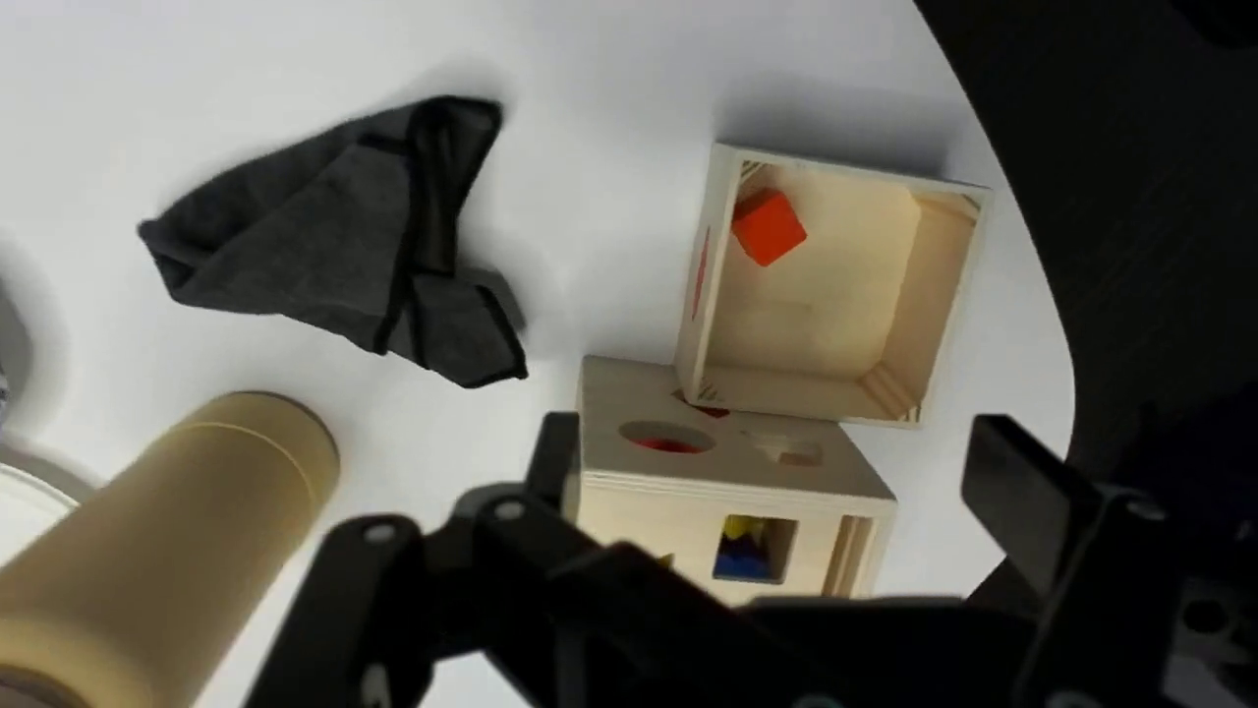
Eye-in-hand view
* **nearest to cam (the dark folded cloth|the box):** dark folded cloth
* **real distance the block at (771, 229) to the dark folded cloth at (325, 227) (meters):** 0.228
* **the block measured width (meters):** 0.034
* **the block camera depth (meters):** 0.388
